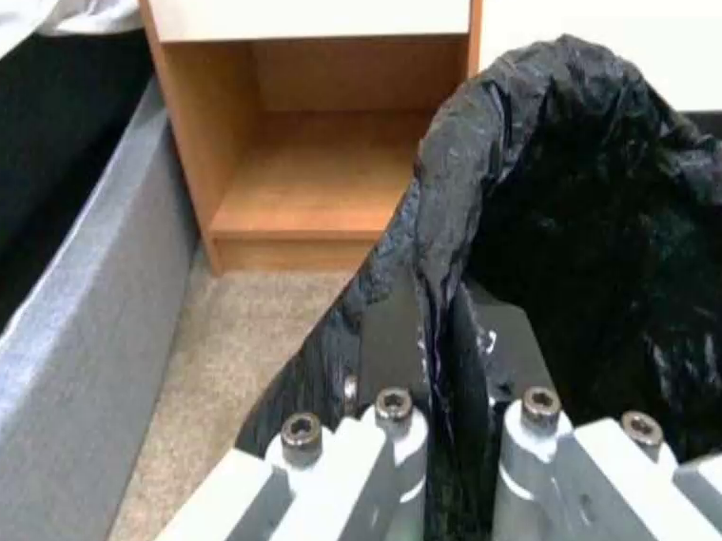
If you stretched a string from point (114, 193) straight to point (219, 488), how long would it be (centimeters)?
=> 57.0
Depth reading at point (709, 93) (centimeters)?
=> 84.1
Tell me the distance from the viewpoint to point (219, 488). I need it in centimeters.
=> 7.8
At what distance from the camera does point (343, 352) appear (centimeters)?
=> 13.4
